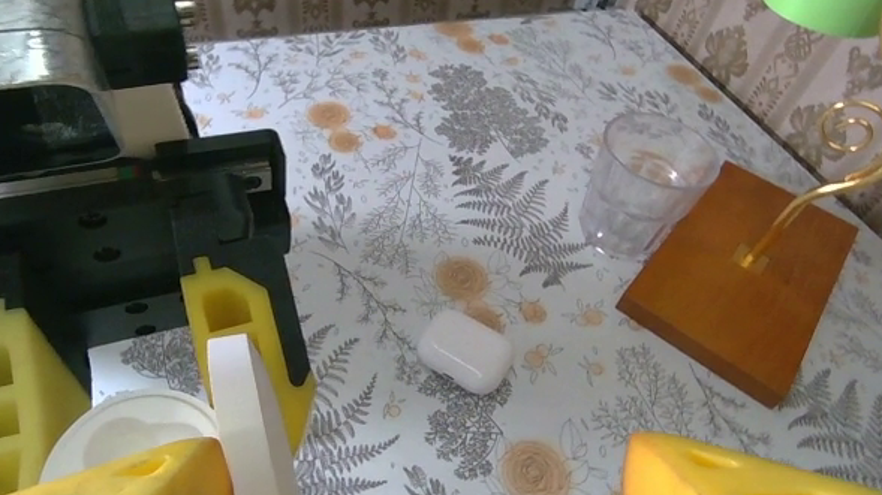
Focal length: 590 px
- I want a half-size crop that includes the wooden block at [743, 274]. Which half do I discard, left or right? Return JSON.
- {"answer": "left"}
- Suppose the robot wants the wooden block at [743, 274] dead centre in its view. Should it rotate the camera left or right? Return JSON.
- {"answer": "right"}
